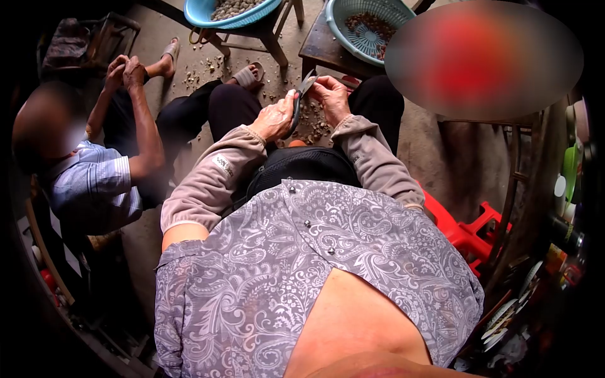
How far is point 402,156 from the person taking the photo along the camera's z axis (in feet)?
2.740

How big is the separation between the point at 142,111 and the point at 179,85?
56.5cm

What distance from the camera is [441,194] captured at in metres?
0.867

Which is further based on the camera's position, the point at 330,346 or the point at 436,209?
the point at 436,209

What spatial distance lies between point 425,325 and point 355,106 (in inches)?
16.81

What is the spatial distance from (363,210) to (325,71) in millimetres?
742

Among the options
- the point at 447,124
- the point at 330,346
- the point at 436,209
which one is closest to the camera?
the point at 330,346

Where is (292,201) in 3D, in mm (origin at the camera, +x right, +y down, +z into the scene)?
(-10, 21, 257)

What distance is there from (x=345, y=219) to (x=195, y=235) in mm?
228

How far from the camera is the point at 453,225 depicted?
54.0cm

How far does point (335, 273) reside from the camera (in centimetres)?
19.4

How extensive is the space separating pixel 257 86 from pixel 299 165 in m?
0.621

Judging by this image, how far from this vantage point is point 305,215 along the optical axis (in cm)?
25.7

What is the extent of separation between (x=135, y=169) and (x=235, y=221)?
1.198ft

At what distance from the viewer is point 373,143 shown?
0.369 m

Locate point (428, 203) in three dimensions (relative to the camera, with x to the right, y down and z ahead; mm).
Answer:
(529, 74, 672)

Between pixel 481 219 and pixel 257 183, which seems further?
pixel 481 219

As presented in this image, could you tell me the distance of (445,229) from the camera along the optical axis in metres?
0.525

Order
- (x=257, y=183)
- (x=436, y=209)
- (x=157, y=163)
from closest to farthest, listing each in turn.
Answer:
(x=257, y=183) → (x=157, y=163) → (x=436, y=209)

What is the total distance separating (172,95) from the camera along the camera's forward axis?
0.802 meters

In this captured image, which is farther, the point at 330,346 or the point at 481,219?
the point at 481,219

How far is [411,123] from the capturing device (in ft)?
2.667

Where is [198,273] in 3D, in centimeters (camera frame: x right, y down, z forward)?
(-10.8, 9.4, 17.2)
